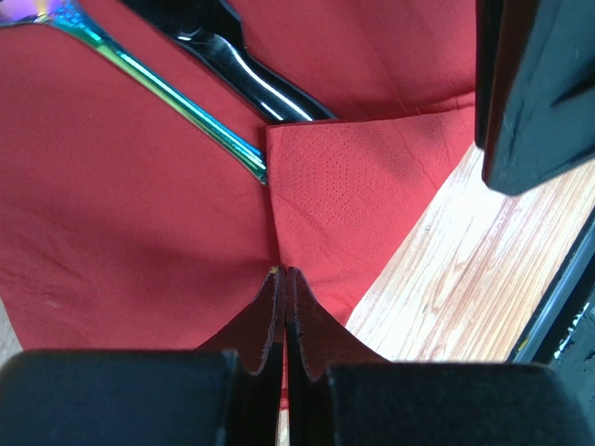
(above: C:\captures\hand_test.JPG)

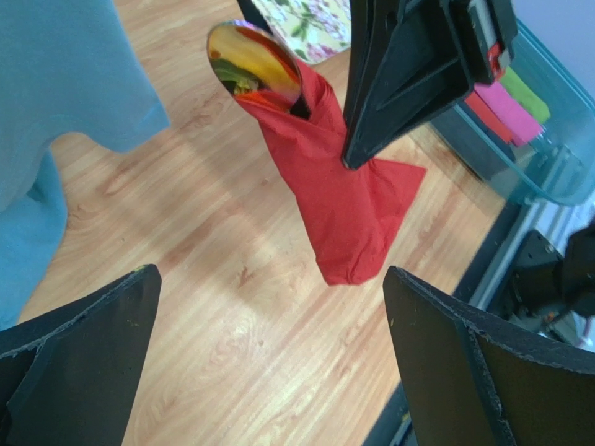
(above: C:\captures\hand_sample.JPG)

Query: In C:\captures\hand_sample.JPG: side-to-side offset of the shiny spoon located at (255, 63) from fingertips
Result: 1.0 centimeters to the left
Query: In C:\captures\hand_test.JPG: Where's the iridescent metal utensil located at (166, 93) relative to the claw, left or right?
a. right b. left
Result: b.
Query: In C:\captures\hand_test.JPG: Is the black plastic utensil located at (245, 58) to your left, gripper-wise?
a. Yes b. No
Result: a.
